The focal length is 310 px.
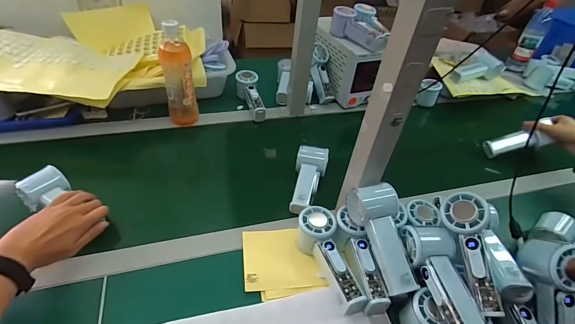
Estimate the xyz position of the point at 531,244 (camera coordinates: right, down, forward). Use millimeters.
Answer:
(333, 113, 429)

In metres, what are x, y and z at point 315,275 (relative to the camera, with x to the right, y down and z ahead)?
(0.042, 0.170, 0.465)

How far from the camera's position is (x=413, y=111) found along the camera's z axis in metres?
0.894

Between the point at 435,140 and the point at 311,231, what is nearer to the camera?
the point at 311,231

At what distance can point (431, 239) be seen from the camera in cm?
46.3

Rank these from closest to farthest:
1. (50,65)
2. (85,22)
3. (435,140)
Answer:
1. (50,65)
2. (85,22)
3. (435,140)

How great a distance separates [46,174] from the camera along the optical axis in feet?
1.649

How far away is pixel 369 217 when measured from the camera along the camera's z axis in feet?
1.454

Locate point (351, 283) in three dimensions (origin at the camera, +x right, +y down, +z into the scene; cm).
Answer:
(8.6, 16.4, 41.9)

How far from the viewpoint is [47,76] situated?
2.020 feet

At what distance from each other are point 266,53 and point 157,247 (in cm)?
202.3

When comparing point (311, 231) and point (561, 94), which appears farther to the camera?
point (561, 94)

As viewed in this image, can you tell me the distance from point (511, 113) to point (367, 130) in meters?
0.759

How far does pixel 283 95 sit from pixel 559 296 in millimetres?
631

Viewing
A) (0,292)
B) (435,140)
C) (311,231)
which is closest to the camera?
(0,292)

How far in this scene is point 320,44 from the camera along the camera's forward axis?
82.2 cm

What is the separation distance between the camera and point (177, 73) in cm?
62.0

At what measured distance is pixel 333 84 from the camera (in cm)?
82.6

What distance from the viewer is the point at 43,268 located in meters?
0.406

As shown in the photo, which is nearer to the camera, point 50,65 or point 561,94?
point 50,65

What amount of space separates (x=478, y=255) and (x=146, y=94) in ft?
2.365

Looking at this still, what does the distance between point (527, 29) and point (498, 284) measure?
103.4cm

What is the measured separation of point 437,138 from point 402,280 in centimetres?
56.0
